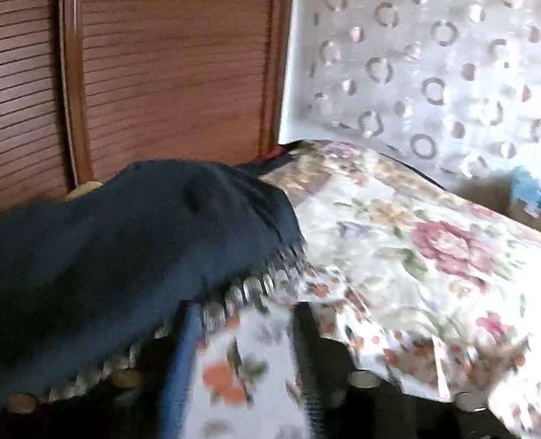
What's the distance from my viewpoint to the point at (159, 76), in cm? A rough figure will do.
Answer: about 81 cm
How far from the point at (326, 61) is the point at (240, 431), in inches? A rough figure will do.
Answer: about 75 in
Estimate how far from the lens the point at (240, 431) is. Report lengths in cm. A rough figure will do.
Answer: about 23 cm
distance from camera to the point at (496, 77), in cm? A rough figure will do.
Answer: about 132 cm
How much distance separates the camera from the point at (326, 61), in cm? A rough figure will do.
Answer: about 180 cm
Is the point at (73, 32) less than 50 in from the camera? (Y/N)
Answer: Y
